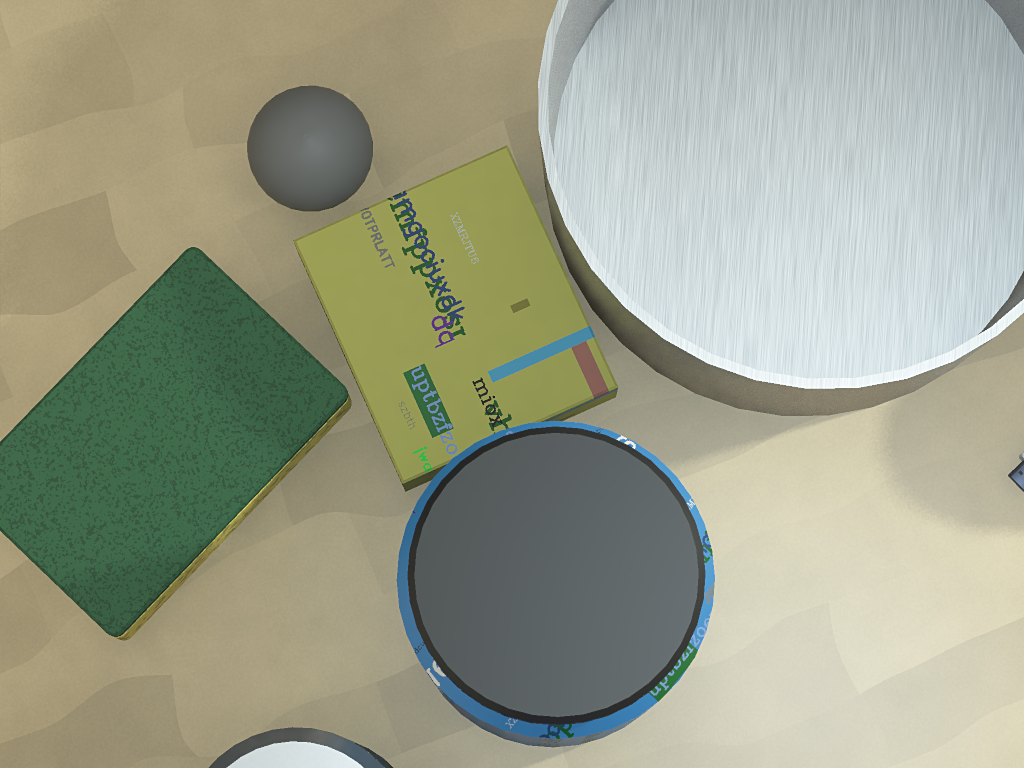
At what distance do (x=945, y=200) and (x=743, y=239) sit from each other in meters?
0.066

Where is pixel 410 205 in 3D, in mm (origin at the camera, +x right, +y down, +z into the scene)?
(-32, -56, 1115)

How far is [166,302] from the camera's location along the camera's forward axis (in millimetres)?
1111

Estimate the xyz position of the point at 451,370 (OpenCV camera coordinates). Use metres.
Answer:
(-0.019, -0.004, 1.109)

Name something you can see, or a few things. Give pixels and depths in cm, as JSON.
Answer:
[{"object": "sponge", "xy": [161, 443], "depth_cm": 110.6}, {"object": "ball", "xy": [310, 148], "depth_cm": 110.7}]

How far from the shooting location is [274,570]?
3.709 ft

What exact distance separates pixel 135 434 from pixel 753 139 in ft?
0.718

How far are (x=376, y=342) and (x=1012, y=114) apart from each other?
21.8cm

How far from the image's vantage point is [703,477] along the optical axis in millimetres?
1134

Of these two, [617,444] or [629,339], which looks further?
[629,339]

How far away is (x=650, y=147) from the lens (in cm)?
114.2

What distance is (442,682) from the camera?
3.260 ft

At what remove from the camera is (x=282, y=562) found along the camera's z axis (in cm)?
113.1

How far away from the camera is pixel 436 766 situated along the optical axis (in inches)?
44.21

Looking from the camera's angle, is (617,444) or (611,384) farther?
(611,384)

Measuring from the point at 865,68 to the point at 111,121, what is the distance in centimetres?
24.3

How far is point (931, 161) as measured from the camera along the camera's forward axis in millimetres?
1142

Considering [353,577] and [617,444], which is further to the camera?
[353,577]
